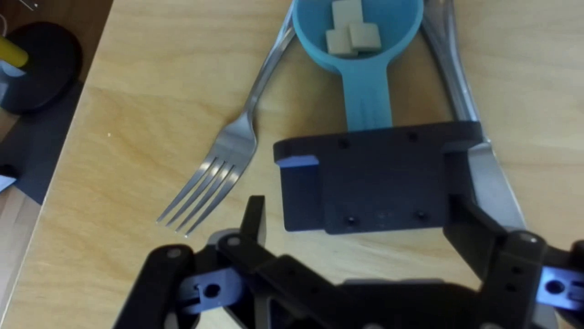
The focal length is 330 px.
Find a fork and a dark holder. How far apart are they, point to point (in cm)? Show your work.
Fork: pixel (230, 156), depth ≈ 20.4 cm
Dark holder: pixel (370, 181), depth ≈ 14.2 cm
Gap in the image plane ≈ 7.3 cm
Depth gap = 20.4 - 14.2 = 6.2 cm
Straight-line distance = √(gap in the image plane² + depth gap²) = √(7.3² + 6.2²) = 9.6 cm
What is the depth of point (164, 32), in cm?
23.7
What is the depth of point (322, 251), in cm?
18.5
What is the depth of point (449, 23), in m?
0.205
